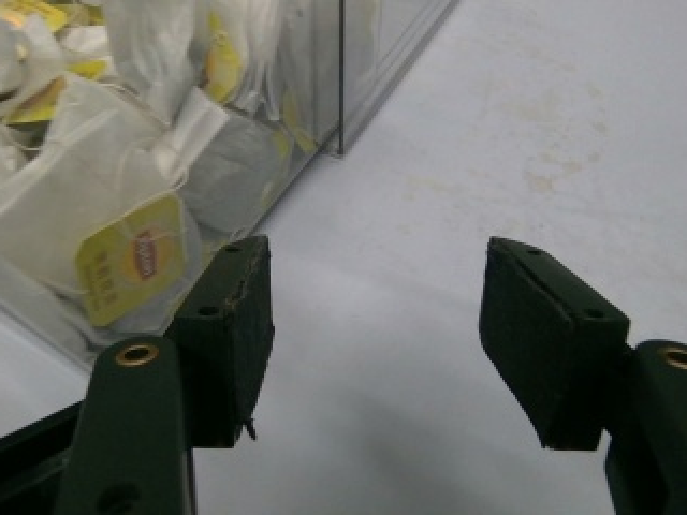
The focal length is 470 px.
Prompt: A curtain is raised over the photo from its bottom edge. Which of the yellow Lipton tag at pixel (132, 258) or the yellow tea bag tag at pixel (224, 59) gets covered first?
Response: the yellow Lipton tag

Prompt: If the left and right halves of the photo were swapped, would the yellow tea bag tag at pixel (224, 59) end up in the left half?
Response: no

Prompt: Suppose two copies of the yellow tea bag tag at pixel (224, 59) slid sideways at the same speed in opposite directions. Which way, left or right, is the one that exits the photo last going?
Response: right

